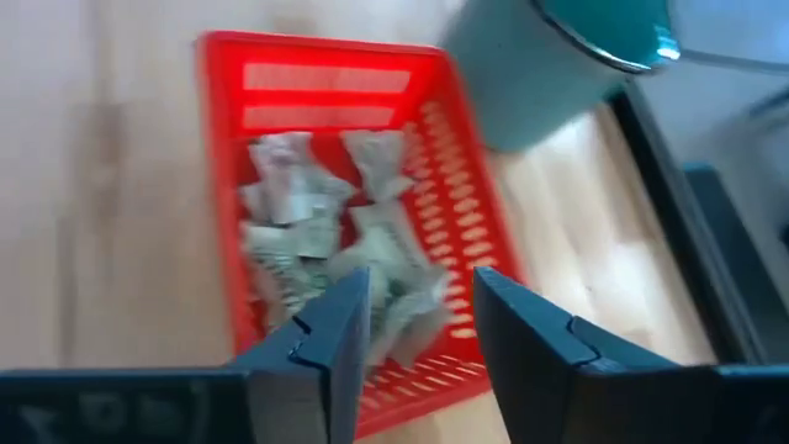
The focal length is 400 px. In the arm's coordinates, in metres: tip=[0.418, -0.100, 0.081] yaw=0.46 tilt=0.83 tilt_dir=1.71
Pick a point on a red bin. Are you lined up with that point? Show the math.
Red bin: pixel (419, 160)
Spot straight below the gripper: (352, 333)
Offset right in the picture ≈ 0.028 m
Offset up in the picture ≈ 0.089 m
Picture right, in the arm's axes = (cos(yaw), sin(yaw)) = (cos(0.46), sin(0.46)) = (0.896, 0.444)
Picture up, in the arm's axes = (-sin(yaw), cos(yaw)) = (-0.444, 0.896)
Move = offset right · picture right + offset up · picture up = 0.028 · (0.896, 0.444) + 0.089 · (-0.444, 0.896) = (-0.014, 0.092) m
Target = tip + move = (0.418, -0.100) + (-0.014, 0.092) = (0.404, -0.008) m
Length of the move = √((-0.014)² + 0.092²) = 0.093 m
Lined up (within 0.02 m)? 0.093 ≥ 0.02, so no
